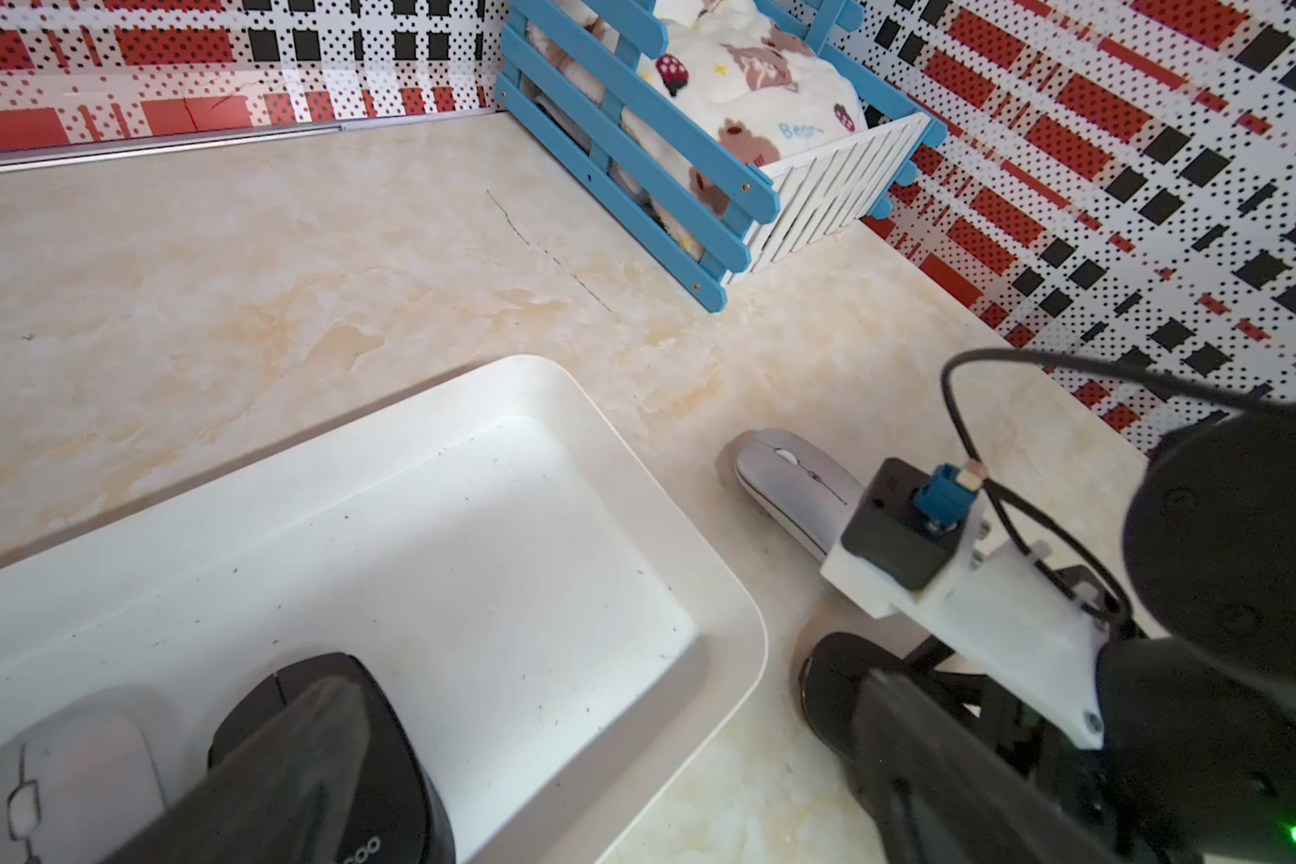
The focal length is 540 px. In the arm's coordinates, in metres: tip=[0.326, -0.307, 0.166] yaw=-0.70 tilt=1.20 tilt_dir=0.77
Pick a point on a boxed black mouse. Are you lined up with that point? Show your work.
Boxed black mouse: at (409, 763)
Spot straight below the gripper: (501, 819)
Offset right in the picture ~ -0.036 m
Offset up in the picture ~ 0.010 m
Picture right, in the arm's axes = (cos(yaw), sin(yaw)) = (cos(-0.70), sin(-0.70)) = (0.765, -0.644)
Picture up, in the arm's axes = (-sin(yaw), cos(yaw)) = (0.644, 0.765)
Move = offset right * picture right + offset up * picture up = -0.036 * (0.765, -0.644) + 0.010 * (0.644, 0.765) = (-0.021, 0.031) m
New position = tip + move = (0.326, -0.307) + (-0.021, 0.031) = (0.305, -0.276) m
Distance to move = sqrt((-0.021)**2 + 0.031**2) = 0.037 m
Lined up (within 0.02 m)? 0.037 >= 0.02, so no
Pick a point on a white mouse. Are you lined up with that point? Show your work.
White mouse: at (48, 790)
Spot straight below the gripper: (501, 819)
Offset right in the picture ~ -0.140 m
Offset up in the picture ~ 0.001 m
Picture right, in the arm's axes = (cos(yaw), sin(yaw)) = (cos(-0.70), sin(-0.70)) = (0.765, -0.644)
Picture up, in the arm's axes = (-sin(yaw), cos(yaw)) = (0.644, 0.765)
Move = offset right * picture right + offset up * picture up = -0.140 * (0.765, -0.644) + 0.001 * (0.644, 0.765) = (-0.106, 0.091) m
New position = tip + move = (0.326, -0.307) + (-0.106, 0.091) = (0.220, -0.216) m
Distance to move = sqrt((-0.106)**2 + 0.091**2) = 0.140 m
Lined up (within 0.02 m)? 0.140 >= 0.02, so no
